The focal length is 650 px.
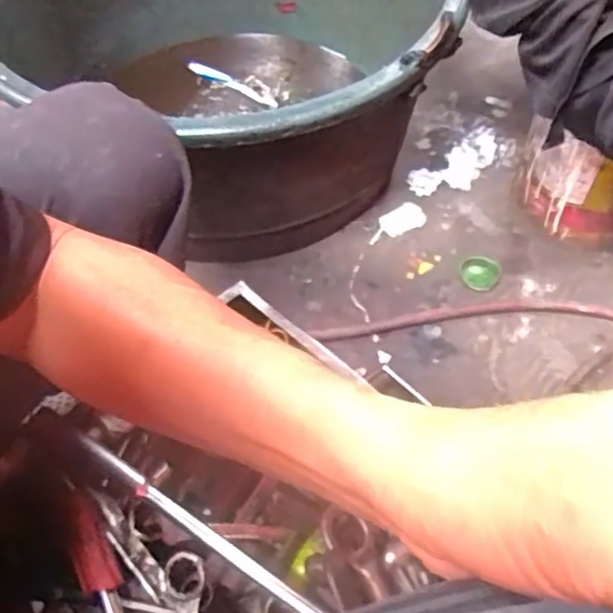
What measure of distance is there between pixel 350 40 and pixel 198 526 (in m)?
0.75

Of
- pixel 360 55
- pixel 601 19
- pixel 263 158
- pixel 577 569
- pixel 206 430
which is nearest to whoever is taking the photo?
pixel 577 569

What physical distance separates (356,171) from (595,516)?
609 mm

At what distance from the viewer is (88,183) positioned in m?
0.40

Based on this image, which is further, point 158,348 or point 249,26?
point 249,26

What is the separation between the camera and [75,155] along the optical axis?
397 mm

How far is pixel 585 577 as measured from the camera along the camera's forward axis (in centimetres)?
17.2

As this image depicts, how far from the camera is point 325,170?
27.72 inches

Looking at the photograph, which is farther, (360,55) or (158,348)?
(360,55)

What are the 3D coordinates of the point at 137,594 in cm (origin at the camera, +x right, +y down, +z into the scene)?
(-12.7, 21.5, 50.3)

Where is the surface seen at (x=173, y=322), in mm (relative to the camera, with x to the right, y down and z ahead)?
(-62, 7, 304)

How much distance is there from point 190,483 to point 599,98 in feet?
1.63

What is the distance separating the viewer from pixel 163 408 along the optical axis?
308mm

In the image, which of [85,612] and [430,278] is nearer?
[85,612]

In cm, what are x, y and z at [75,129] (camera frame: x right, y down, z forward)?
(-14.6, -11.2, 40.4)

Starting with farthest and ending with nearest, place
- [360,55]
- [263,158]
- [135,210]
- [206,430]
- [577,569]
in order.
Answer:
[360,55], [263,158], [135,210], [206,430], [577,569]

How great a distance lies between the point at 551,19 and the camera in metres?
0.55

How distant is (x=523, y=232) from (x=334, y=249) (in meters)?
0.24

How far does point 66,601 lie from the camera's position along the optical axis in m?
0.52

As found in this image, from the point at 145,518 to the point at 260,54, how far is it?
2.601 ft

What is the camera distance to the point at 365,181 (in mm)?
778

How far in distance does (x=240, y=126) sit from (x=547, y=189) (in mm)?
395

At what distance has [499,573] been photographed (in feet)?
0.63
